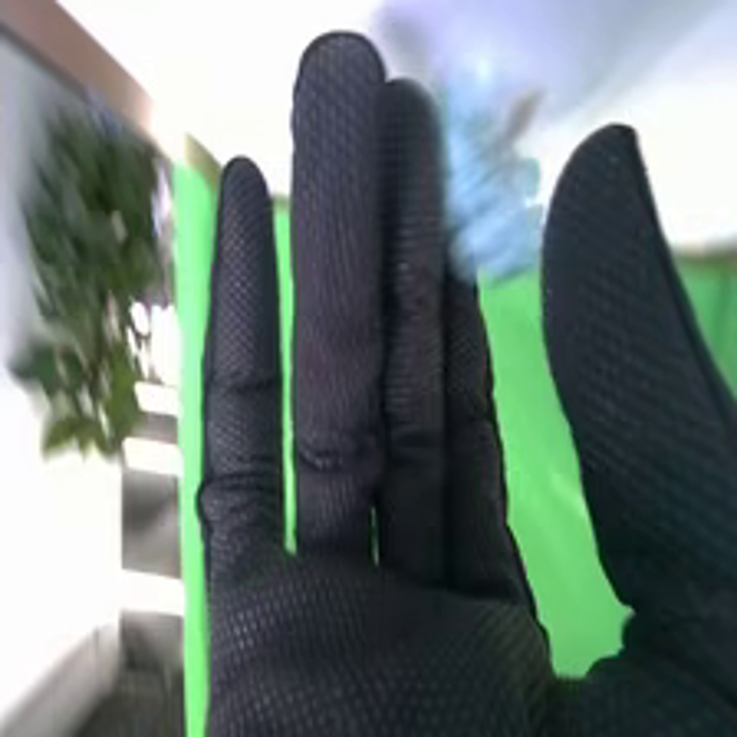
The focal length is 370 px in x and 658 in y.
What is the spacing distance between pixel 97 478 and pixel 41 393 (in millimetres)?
719

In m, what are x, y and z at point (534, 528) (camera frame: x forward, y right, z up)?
(1.101, 0.483, -0.271)

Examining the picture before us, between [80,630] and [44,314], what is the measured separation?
144.8 cm

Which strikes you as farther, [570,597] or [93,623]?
[93,623]

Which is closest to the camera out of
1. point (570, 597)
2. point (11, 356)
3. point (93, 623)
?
point (570, 597)

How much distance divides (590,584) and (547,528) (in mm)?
165

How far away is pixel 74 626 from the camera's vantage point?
2.76 meters

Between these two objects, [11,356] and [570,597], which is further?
[11,356]

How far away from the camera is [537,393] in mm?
1070

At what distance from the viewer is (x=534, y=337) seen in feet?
3.48

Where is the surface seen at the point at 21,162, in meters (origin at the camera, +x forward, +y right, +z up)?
(2.101, -1.996, 0.651)

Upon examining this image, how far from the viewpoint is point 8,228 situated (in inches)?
81.74

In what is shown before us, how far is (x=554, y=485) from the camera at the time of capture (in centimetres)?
109.0

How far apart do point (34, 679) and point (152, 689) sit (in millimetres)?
810

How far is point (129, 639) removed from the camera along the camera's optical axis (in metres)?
3.27

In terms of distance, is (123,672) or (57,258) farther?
(123,672)

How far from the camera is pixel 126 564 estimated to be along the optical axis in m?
3.36

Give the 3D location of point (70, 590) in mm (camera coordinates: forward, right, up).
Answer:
(2709, -2217, -930)

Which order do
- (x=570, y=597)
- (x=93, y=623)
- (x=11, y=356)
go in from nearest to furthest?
(x=570, y=597) < (x=11, y=356) < (x=93, y=623)

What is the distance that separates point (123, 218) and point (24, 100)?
0.56m

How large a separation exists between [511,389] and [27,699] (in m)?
3.14

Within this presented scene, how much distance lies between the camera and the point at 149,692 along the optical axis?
9.816 ft

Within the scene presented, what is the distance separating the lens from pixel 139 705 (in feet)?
9.52
